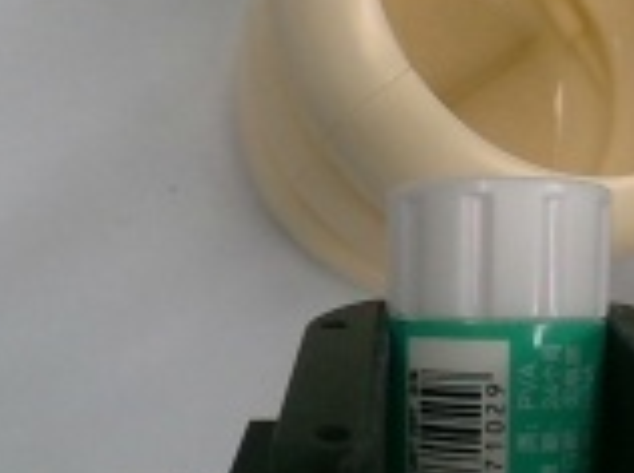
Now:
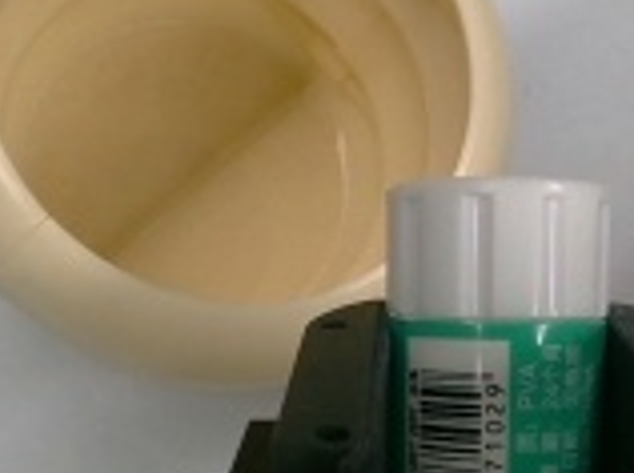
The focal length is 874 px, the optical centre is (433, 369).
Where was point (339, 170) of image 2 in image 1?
[551, 126]
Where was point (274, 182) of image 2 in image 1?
[490, 131]
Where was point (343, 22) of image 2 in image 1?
out of view
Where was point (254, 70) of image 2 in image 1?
[485, 24]
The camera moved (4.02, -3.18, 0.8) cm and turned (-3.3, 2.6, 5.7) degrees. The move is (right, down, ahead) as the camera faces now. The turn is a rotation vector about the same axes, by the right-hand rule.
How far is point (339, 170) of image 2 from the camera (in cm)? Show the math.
Match in image 1: (551, 126)
Lens distortion: small
With the camera's turn undone = (551, 126) rotated by (3.3, -2.6, -5.7) degrees = (485, 63)
Parallax in x = 485 - 339 = 146 px
Pixels from centre = 485 - 433 = 52 px
Depth = (focal length * move right - pixels from centre * move ahead) / parallax = (874 * 4.02 - 52 * 0.8) / 146 = (3513.48 - 41.6) / 146 = 3471.88 / 146 = 23.8 cm
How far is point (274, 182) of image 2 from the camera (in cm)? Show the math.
Match in image 1: (490, 131)
Lens distortion: small
With the camera's turn undone = (490, 131) rotated by (3.3, -2.6, -5.7) degrees = (424, 74)
Parallax in x = 424 - 274 = 150 px
Pixels from centre = 424 - 433 = -9 px
Depth = (focal length * move right - pixels from centre * move ahead) / parallax = (874 * 4.02 - (-9) * 0.8) / 150 = (3513.48 - (-7.2)) / 150 = 3520.68 / 150 = 23.5 cm
